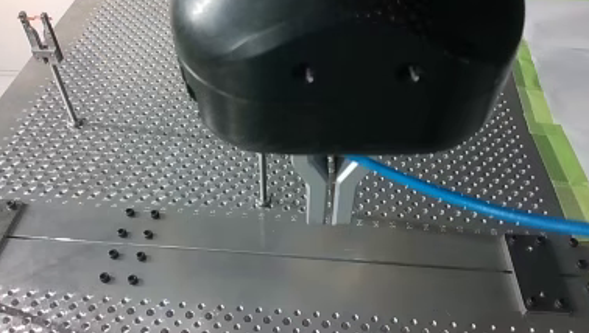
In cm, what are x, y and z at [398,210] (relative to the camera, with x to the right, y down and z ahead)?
(13.0, 5.6, 59.0)

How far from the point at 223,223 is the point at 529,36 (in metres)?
0.69

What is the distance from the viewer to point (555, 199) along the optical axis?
2.009 feet

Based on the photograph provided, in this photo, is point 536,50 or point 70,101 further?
point 536,50

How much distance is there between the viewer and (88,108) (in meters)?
0.71

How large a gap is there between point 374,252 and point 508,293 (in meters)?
0.15

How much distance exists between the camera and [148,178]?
0.61 metres

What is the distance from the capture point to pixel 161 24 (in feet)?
2.86

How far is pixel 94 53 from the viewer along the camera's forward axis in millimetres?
805

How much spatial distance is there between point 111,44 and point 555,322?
77.2cm

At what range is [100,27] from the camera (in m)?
0.86

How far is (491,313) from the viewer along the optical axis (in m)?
0.49

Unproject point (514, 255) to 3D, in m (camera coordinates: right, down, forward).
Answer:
(0.254, 0.103, 0.544)

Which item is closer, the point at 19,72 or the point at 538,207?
the point at 538,207

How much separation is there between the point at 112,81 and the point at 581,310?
2.320ft

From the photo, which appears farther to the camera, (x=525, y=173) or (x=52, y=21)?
(x=52, y=21)

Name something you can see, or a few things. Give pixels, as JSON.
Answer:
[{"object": "cable", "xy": [463, 204]}]

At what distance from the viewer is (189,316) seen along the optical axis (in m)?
0.48
